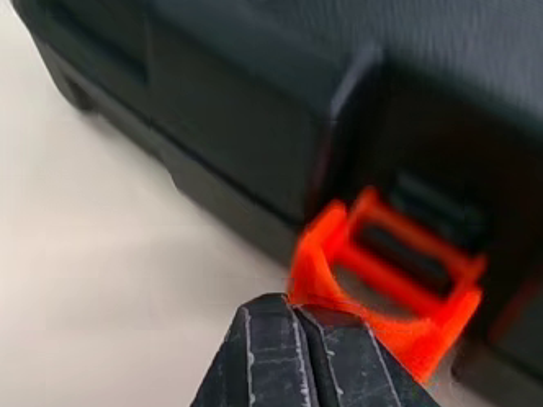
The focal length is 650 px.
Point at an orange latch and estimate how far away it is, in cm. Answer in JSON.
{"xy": [386, 272], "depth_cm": 10.4}
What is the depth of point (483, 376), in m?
0.115
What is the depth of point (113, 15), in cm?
11.6
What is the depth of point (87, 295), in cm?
14.5
